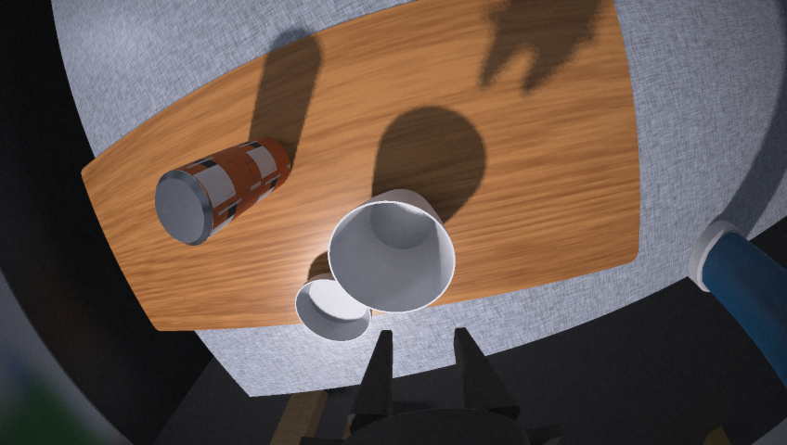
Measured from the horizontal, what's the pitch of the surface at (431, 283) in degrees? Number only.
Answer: 80
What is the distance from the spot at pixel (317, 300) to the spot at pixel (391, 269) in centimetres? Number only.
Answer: 10.9
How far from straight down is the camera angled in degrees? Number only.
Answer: 24
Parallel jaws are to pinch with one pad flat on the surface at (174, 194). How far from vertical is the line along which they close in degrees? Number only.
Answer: 0
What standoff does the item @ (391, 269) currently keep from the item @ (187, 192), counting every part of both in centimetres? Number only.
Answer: 6.9
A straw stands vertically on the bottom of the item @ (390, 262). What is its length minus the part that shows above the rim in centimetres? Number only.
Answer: 7.8
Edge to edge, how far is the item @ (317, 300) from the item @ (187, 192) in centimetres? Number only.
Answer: 9.4
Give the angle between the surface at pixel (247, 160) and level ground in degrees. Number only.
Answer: 90
